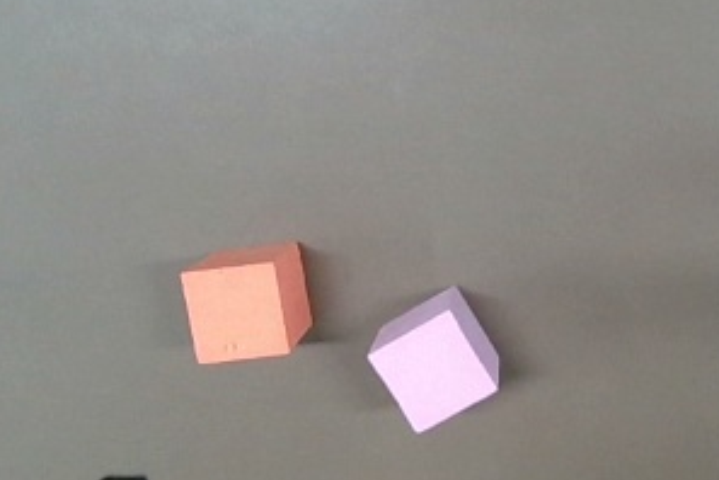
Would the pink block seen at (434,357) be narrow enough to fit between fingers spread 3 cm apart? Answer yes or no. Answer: No.
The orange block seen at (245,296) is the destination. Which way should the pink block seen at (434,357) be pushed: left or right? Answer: Left.
